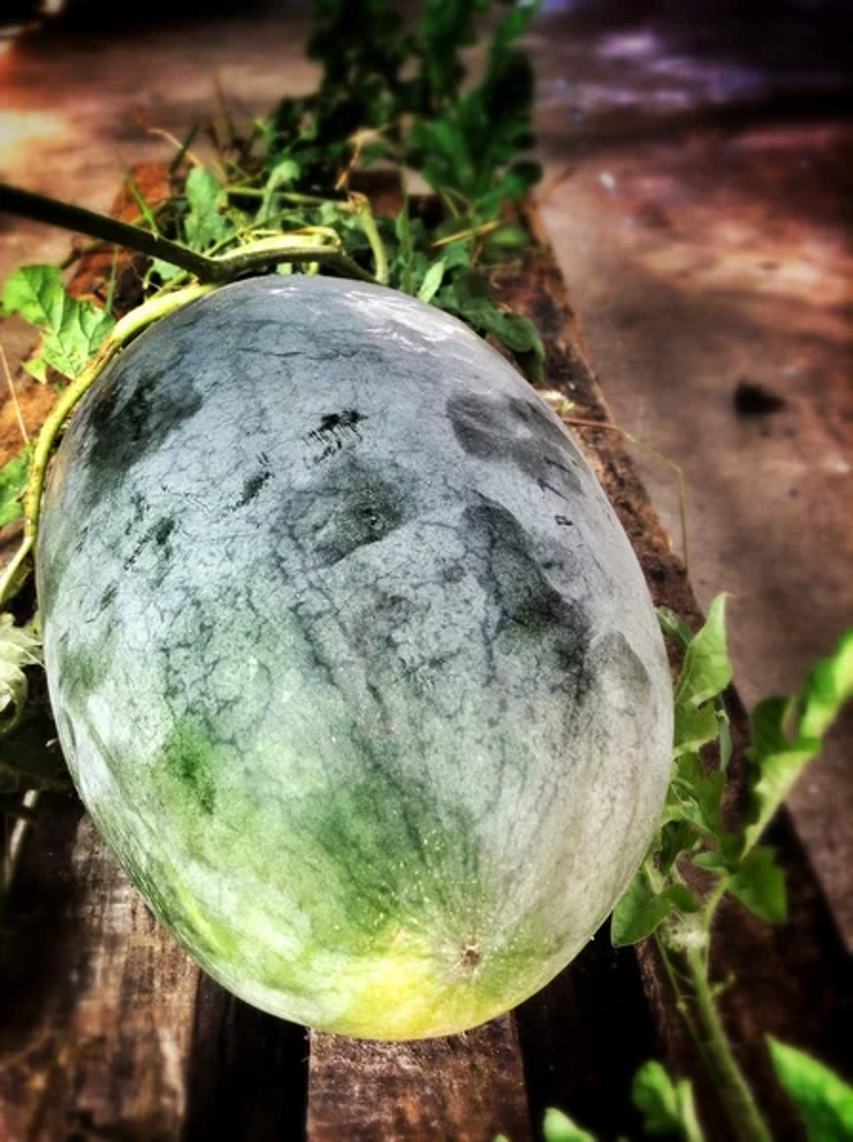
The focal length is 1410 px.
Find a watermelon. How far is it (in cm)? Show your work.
Position in the image: (353, 659)
Edges: (216, 294), (484, 1019)
Apparent size = √((484 − 216)² + (1019 − 294)²) = 773 px
Real size ≈ 25.9 cm
Depth = focal length × real size ÷ apparent size = 1410 × 25.9 ÷ 773 = 47.2 cm
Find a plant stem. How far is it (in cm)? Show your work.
Position in the image: (372, 236)
Edges: (358, 195), (385, 284)
Apparent size = √((385 − 358)² + (284 − 195)²) = 93 px
Real size ≈ 5.2 cm
Depth = focal length × real size ÷ apparent size = 1410 × 5.2 ÷ 93 = 78.8 cm
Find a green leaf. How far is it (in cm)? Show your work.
Position in the image: (701, 682)
Edges: (697, 750), (718, 596)
Apparent size = √((718 − 697)² + (750 − 596)²) = 155 px
Real size ≈ 6.1 cm
Depth = focal length × real size ÷ apparent size = 1410 × 6.1 ÷ 155 = 55.5 cm
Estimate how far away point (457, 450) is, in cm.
50.2
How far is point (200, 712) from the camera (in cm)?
46.6
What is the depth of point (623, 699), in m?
0.48
